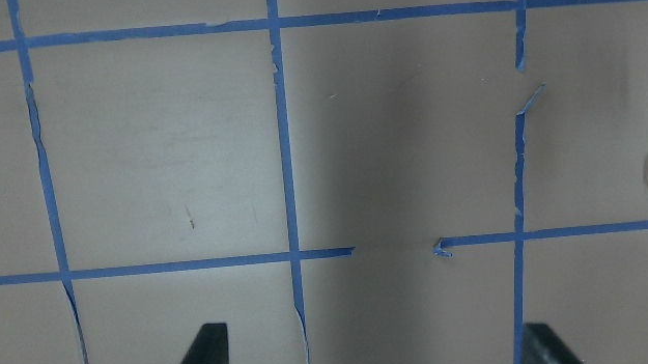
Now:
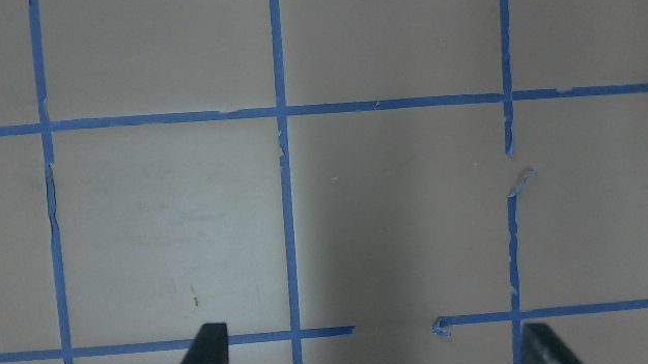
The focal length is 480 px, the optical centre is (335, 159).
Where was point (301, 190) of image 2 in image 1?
[296, 109]
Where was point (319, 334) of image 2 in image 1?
[319, 255]
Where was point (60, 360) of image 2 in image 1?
[59, 282]
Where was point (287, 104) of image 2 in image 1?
[280, 15]
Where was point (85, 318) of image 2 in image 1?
[81, 242]
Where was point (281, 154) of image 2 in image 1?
[275, 70]
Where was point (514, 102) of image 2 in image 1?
[528, 10]
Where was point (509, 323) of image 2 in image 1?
[512, 243]
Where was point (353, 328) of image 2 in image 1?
[352, 249]
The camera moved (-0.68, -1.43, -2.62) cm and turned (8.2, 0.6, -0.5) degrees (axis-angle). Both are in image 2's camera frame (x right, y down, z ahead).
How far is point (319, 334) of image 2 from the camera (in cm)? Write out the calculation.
Match in image 1: (319, 255)
Lens distortion: small
With the camera's turn undone = (319, 255) rotated by (-8.2, -0.6, 0.5) degrees = (312, 329)
Parallax in x = 312 - 319 = -7 px, too small to triangulate
Depth ≈ 51.8 cm
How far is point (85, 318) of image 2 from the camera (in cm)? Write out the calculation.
Match in image 1: (81, 242)
Lens distortion: small
With the camera's turn undone = (81, 242) rotated by (-8.2, -0.6, 0.5) degrees = (64, 313)
Parallax in x = 64 - 85 = -21 px
Pixels from centre = 64 - 335 = -271 px
Depth = (focal length · move right - pixels from centre · move ahead) / parallax = (480 · (-0.68) - (-271) · (-2.62)) / (-21) = (-326.4 - 710.02) / (-21) = -1036.42 / (-21) = 49.4 cm
